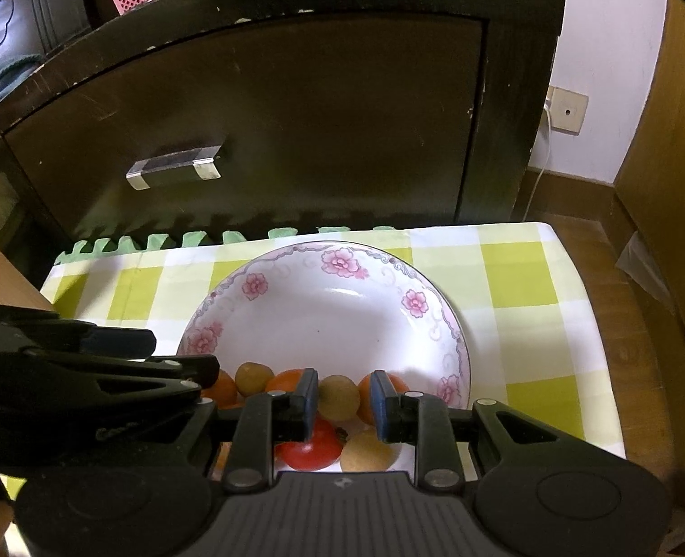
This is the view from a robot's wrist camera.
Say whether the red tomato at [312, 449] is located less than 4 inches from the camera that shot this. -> No.
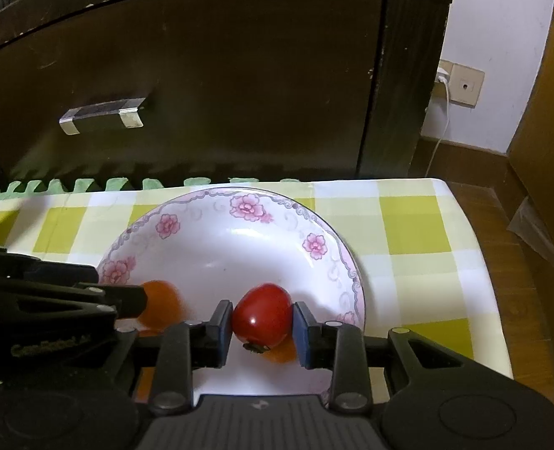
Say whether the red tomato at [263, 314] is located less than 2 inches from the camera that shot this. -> No.
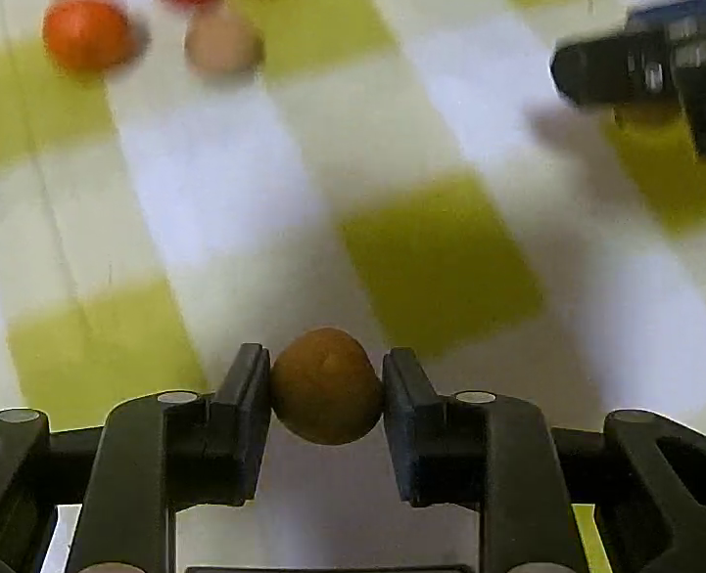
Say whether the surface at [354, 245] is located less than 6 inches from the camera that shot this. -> No.
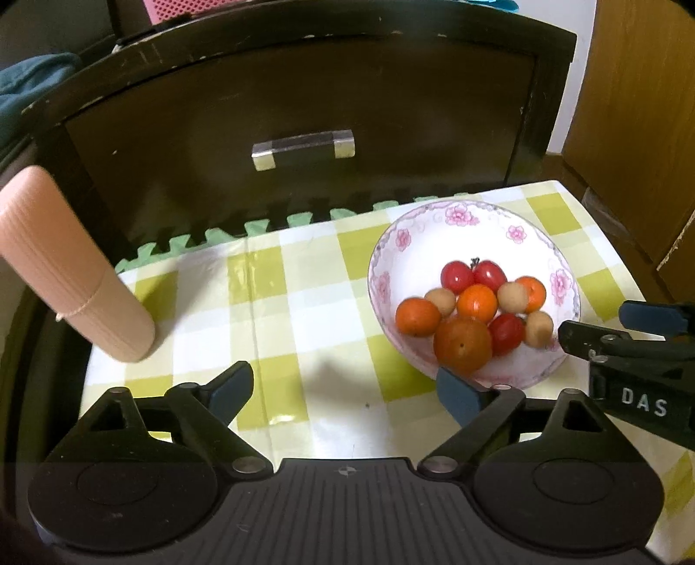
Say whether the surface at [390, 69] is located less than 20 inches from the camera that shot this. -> Yes.
